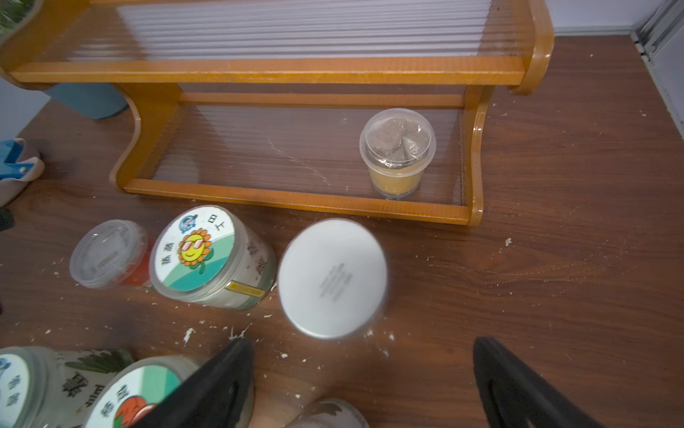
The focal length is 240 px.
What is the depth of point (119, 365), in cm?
25.2
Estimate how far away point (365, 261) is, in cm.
18.8
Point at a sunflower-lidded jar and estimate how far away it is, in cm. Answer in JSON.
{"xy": [212, 263], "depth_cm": 21.4}
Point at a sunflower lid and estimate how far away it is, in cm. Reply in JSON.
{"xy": [191, 254], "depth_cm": 22.1}
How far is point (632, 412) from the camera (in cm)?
20.8
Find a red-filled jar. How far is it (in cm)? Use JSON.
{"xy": [110, 256], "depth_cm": 25.4}
